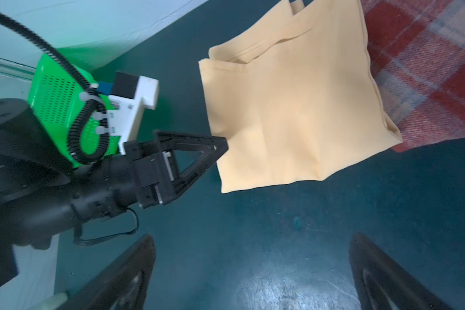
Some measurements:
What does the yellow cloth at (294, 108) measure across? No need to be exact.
Around 19 cm
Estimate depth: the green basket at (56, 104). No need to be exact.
Around 56 cm
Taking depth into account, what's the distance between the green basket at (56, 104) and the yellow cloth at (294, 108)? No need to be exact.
Around 68 cm
